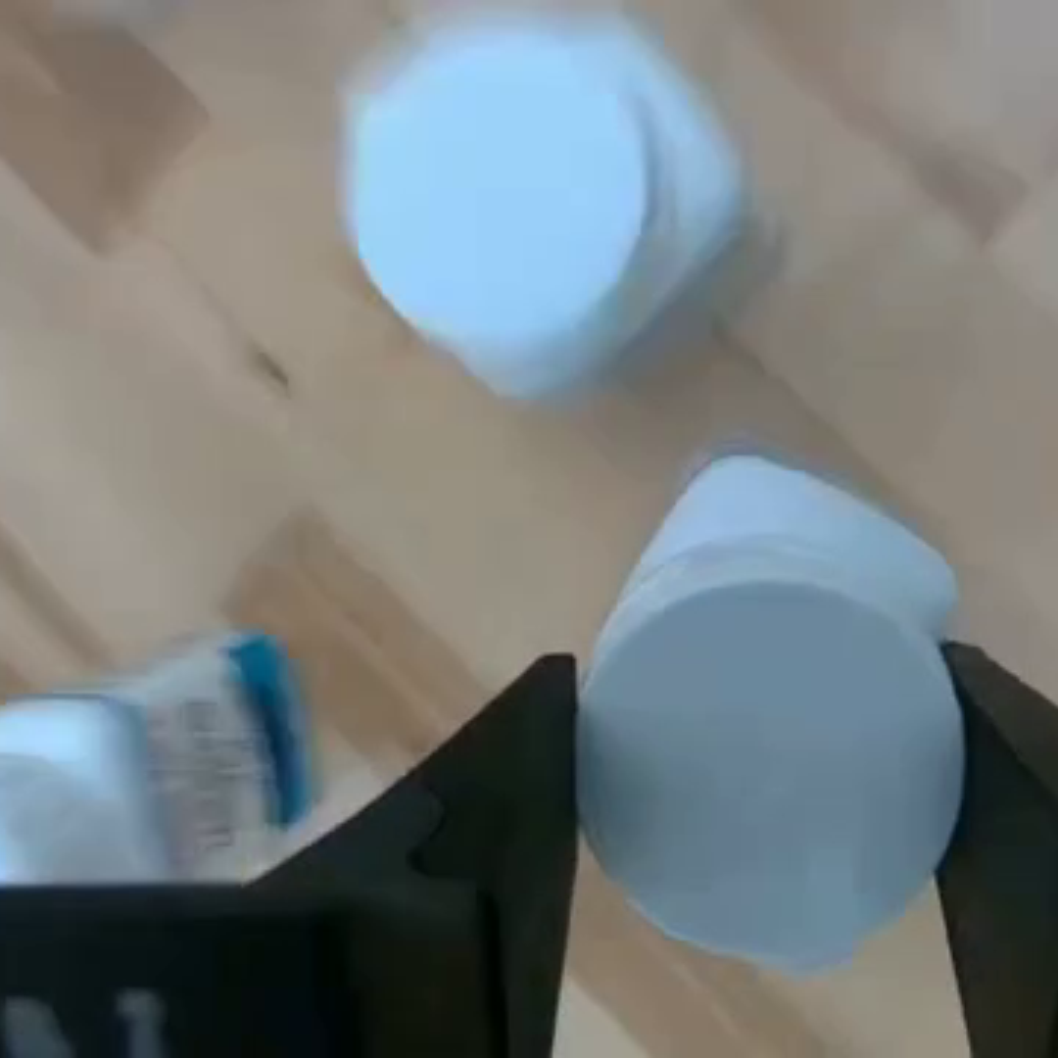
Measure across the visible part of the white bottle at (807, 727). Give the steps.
Real size ~ 3.5 cm
Edges: (591, 655), (962, 779)
Size in the image = sqrt((962 - 591)**2 + (779 - 655)**2) = 391 px
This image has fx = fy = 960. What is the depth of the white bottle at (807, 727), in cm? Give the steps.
Distance from the camera = focal length * real size / size in the image = 960 * 3.5 / 391 = 8.6 cm
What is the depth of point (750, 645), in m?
0.087
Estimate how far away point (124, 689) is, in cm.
18.9
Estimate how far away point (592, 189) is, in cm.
11.2
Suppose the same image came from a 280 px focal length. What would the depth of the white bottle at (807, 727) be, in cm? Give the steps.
Distance from the camera = focal length * real size / size in the image = 280 * 3.5 / 391 = 2.5 cm
